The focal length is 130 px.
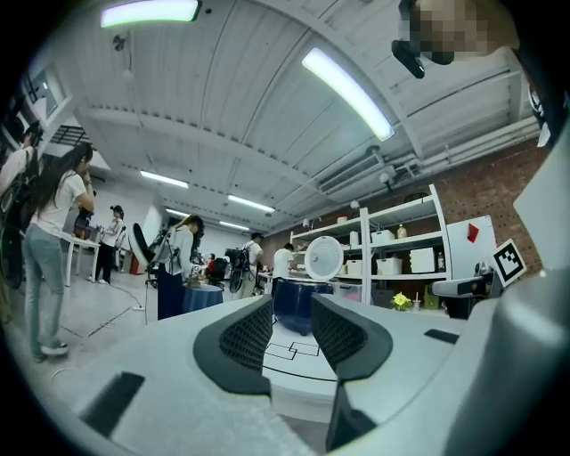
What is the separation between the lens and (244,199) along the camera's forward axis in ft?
9.969

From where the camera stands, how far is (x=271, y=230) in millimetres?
5848

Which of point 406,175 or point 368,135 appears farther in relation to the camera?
point 406,175

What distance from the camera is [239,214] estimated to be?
16.086ft

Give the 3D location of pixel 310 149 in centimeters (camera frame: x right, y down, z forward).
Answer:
(32.5, -126.7, 197.0)

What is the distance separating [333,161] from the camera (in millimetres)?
2168

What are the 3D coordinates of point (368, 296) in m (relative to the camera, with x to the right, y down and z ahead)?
(0.993, 0.870, 1.469)

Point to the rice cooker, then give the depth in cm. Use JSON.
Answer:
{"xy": [294, 307], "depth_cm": 47.8}

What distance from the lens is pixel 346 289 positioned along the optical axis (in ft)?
5.595

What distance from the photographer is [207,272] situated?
13.296 feet

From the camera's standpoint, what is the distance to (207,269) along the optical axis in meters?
4.099

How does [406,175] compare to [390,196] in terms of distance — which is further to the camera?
[390,196]

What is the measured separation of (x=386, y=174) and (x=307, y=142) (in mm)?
1274

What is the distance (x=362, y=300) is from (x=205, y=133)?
129.99 inches

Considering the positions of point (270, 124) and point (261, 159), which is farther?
point (261, 159)

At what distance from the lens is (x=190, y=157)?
2.157 metres

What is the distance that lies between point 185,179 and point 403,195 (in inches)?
188.85

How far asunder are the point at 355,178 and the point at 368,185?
0.275 meters
